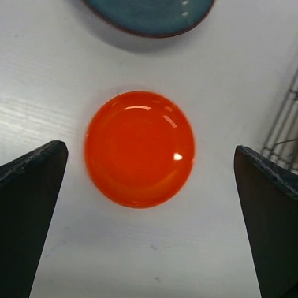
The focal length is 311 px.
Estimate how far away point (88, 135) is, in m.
0.38
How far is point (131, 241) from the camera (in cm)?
39.6
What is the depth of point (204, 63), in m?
0.46
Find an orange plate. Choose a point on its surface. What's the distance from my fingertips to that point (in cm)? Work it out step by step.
Where the fingertips would meet: pixel (148, 150), depth ≈ 14.9 cm
Orange plate: pixel (138, 147), depth ≈ 40.8 cm
Ahead = object depth - fingertip depth = 40.8 - 14.9 = 25.9 cm
Right of the fingertips ≈ -2.3 cm
Down from the fingertips ≈ 2.6 cm
Straight-line distance = √(ahead² + right² + down²) = √(25.9² + (-2.3)² + 2.6²) = 26.1 cm
